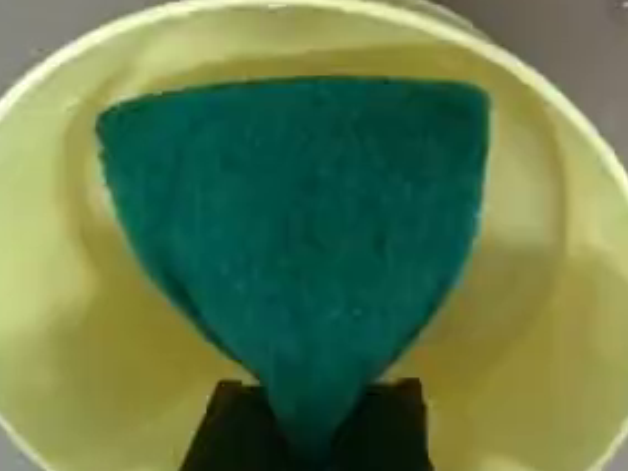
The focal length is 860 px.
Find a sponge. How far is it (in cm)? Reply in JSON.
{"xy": [298, 203], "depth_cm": 13.1}
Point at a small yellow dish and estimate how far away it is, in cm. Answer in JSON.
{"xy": [34, 301], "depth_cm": 15.8}
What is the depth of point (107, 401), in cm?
16.6
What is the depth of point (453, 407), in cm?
17.7
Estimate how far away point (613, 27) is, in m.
0.165
